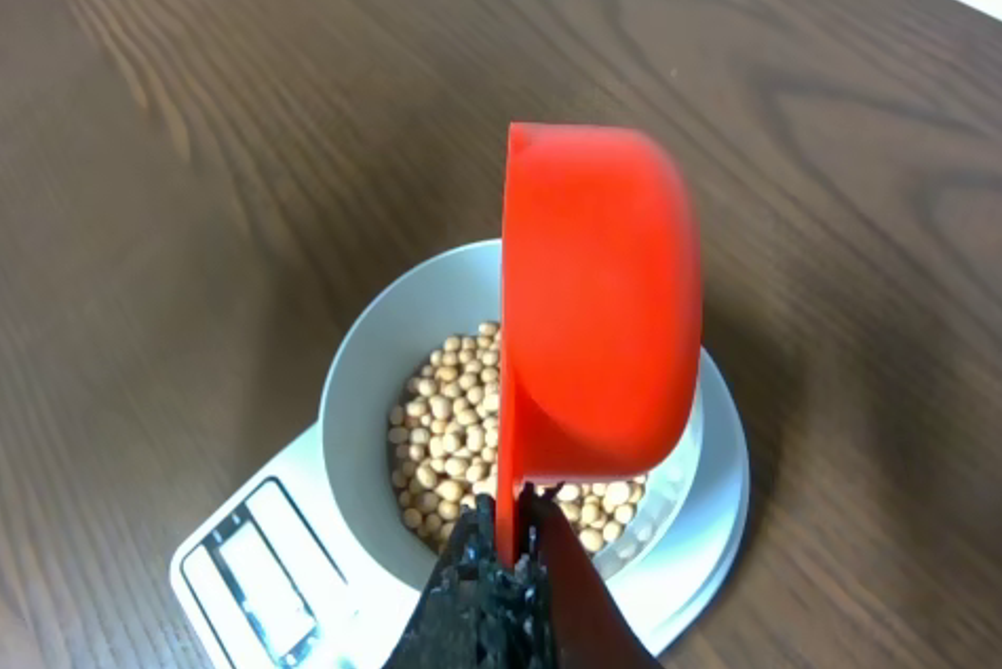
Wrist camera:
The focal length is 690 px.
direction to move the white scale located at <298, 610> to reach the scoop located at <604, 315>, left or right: right
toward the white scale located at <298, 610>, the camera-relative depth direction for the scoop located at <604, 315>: farther
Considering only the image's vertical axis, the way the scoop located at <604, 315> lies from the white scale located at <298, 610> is up.
